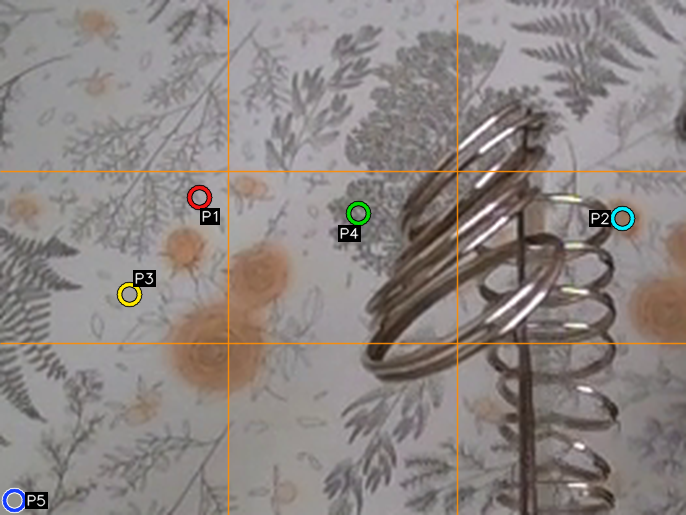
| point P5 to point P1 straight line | 170 millimetres. |
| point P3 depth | 509 millimetres. |
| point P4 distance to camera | 527 millimetres. |
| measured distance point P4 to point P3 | 118 millimetres. |
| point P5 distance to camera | 461 millimetres. |
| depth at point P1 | 534 millimetres. |
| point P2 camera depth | 522 millimetres. |
